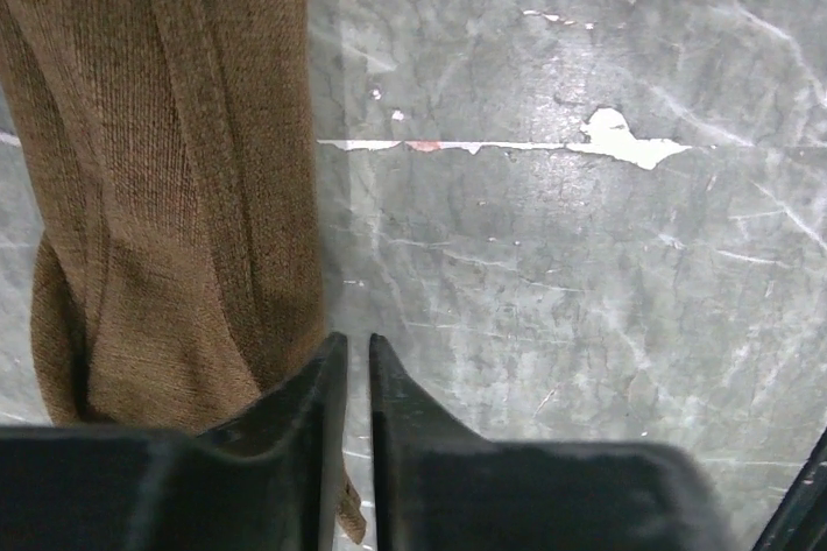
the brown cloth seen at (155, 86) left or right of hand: Left
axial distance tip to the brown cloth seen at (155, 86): 1.2 inches
